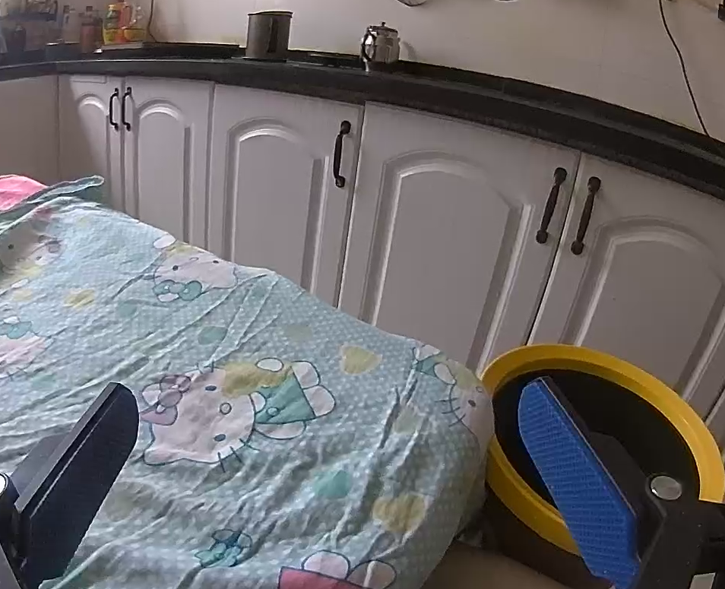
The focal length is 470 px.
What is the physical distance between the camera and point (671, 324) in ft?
2.170

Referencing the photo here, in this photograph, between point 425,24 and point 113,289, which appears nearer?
point 113,289

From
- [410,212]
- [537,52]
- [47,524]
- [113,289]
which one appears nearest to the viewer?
[47,524]

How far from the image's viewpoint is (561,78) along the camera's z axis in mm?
1078

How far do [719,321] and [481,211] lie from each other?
466mm

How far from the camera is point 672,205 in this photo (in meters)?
0.601

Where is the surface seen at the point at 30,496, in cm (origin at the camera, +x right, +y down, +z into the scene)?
(-5.7, 3.7, 6.1)

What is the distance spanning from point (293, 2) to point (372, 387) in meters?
1.492

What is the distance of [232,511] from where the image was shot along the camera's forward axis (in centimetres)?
21.0

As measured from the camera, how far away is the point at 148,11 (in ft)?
5.215

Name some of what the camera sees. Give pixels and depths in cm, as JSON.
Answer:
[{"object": "Hello Kitty cloth", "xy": [96, 356], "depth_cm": 29.0}]

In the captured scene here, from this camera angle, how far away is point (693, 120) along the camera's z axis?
925mm

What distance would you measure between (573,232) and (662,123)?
60.7 centimetres

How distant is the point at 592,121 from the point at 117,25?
1.827m

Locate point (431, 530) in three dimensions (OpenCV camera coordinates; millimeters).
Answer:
(39, 126, 226)

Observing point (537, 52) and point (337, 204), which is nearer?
point (337, 204)

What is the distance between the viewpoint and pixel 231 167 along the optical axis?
3.314 ft

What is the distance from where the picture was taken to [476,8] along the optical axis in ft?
3.636
